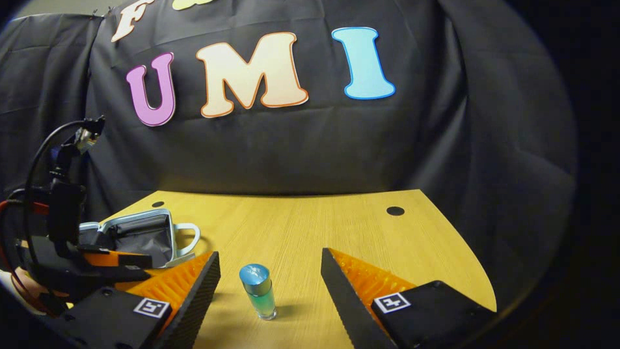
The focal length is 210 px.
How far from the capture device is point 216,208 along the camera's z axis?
67.0 cm

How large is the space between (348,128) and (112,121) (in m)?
1.032

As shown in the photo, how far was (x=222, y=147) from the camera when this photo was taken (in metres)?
0.700

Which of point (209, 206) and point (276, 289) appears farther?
point (209, 206)

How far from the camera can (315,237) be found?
0.536 metres

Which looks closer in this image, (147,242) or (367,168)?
(147,242)

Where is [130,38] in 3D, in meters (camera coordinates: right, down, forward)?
(-0.750, -0.693, 0.463)

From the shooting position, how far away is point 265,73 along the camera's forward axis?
0.607 metres

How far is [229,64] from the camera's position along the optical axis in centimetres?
58.7

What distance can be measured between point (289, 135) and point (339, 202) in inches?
12.23

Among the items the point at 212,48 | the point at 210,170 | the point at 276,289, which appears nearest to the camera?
the point at 276,289

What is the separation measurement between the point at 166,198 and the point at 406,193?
0.979 meters

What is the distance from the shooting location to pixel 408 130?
0.690m

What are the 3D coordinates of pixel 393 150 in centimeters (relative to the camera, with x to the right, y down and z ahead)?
(30.8, -9.2, 71.6)

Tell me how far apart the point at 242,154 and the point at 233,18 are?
0.599 metres

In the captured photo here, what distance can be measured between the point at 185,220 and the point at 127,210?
0.325m

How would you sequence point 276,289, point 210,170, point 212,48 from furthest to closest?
point 210,170, point 212,48, point 276,289

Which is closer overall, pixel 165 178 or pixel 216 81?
pixel 216 81

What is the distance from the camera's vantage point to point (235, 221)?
0.600 m

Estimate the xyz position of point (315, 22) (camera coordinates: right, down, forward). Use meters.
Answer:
(0.054, -0.606, 0.564)

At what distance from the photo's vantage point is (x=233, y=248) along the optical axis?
47.6 cm

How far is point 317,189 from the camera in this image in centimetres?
77.6

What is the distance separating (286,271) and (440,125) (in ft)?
2.608
